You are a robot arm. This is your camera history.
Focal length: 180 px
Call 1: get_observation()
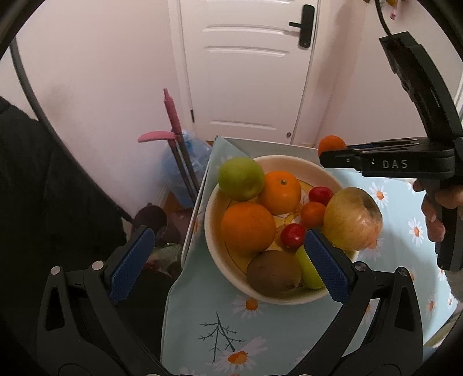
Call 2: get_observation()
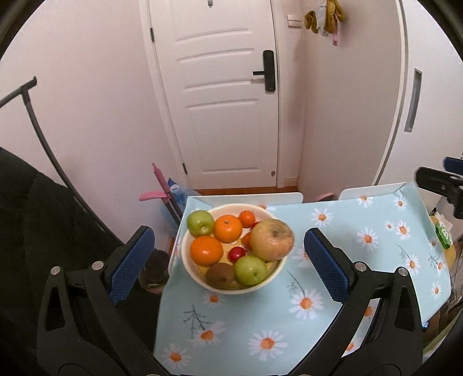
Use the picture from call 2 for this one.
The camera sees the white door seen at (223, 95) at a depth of 107 cm.
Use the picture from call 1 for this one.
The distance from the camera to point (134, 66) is 58 cm.
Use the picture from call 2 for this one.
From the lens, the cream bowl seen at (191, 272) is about 27 cm away.
